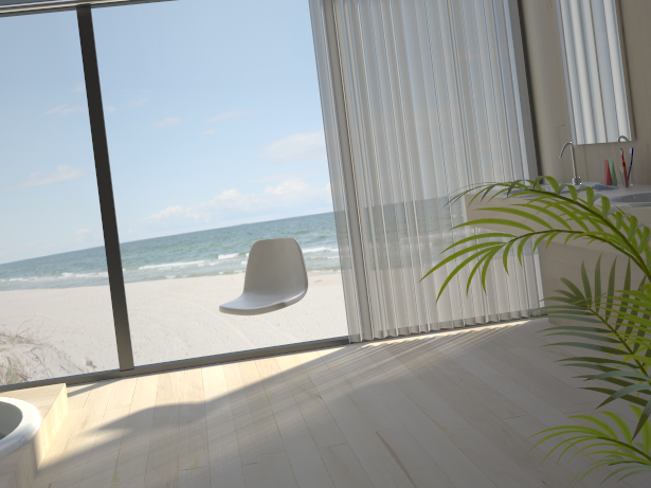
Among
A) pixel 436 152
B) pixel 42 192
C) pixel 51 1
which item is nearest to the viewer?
pixel 51 1

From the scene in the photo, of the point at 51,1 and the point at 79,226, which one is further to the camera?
the point at 79,226

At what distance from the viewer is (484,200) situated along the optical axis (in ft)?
16.0

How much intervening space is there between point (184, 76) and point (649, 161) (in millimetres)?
11869

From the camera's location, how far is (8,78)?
1450 centimetres

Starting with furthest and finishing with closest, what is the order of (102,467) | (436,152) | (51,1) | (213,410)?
(436,152) → (51,1) → (213,410) → (102,467)

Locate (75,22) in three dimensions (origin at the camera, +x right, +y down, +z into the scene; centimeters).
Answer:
(-403, -356, 1479)

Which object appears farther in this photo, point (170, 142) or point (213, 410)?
point (170, 142)

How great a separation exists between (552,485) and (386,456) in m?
0.65

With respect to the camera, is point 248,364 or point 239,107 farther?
point 239,107

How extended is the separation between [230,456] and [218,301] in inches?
475

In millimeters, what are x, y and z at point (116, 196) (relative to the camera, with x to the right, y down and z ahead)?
(-3385, -773, 15130)

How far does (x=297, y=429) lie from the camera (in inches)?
151

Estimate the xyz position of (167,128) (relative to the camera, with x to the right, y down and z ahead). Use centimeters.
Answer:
(-259, -189, 1521)

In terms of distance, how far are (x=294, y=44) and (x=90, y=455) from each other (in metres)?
12.2

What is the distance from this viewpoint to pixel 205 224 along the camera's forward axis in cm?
1543

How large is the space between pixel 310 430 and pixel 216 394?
90cm

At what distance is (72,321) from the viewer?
15051 mm

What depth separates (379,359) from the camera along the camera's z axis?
4.92 meters

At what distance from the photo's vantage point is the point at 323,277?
15623mm

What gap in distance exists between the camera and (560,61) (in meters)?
4.96

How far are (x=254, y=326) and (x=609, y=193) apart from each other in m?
12.0

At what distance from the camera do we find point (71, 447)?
13.0 ft
